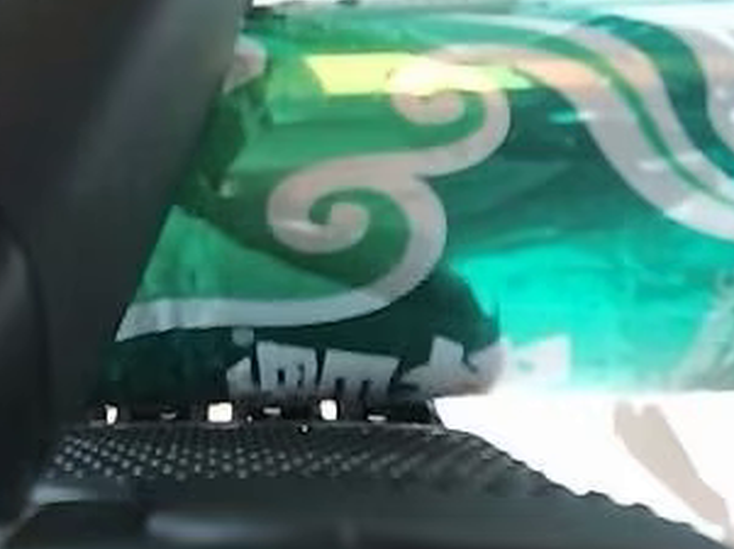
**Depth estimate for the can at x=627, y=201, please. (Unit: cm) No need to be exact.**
10 cm

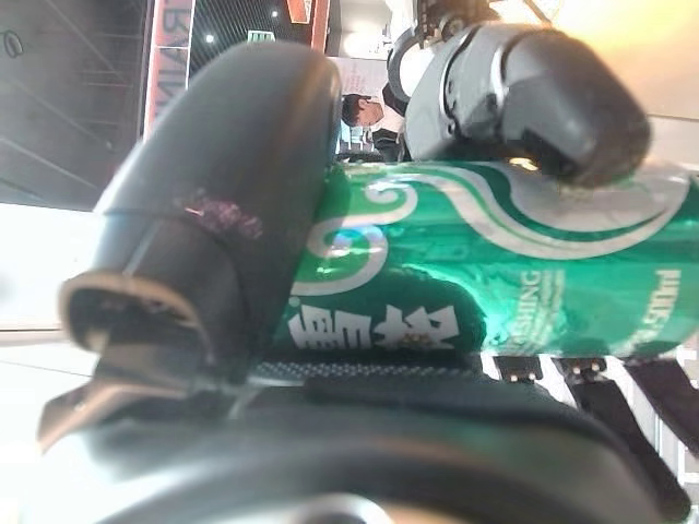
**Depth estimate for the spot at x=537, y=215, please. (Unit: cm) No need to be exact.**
7 cm

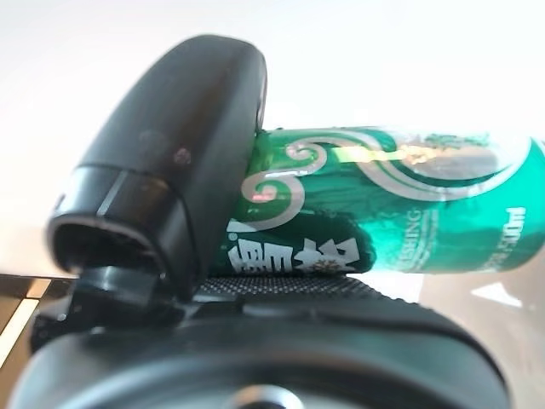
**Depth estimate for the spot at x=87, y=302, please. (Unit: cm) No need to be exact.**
5 cm

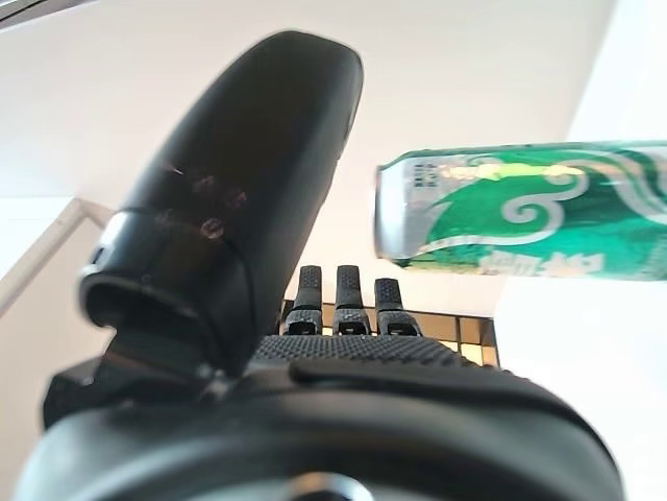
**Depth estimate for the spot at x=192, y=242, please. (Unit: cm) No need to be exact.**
5 cm

